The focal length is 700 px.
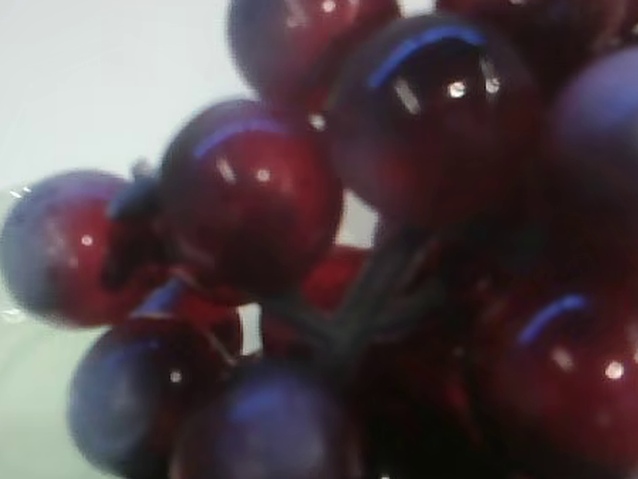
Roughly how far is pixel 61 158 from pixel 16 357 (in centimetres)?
17.9

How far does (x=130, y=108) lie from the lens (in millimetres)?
519

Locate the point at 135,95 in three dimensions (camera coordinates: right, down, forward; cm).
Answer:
(-13.9, -10.9, 52.8)

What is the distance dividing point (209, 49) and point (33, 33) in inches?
6.30

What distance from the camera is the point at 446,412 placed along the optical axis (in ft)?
0.306

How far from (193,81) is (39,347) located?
24.7 centimetres

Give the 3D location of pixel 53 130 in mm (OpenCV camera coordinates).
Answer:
(-196, -81, 513)

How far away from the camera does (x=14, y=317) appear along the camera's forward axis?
0.367 m

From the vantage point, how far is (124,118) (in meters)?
0.513

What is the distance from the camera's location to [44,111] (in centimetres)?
52.6

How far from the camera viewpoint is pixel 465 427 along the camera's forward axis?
0.090 metres

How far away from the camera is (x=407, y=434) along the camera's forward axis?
0.092 metres

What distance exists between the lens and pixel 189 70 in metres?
0.540

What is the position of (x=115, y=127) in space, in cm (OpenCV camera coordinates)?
(-14.9, -8.2, 50.8)

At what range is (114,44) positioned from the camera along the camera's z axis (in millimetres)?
568
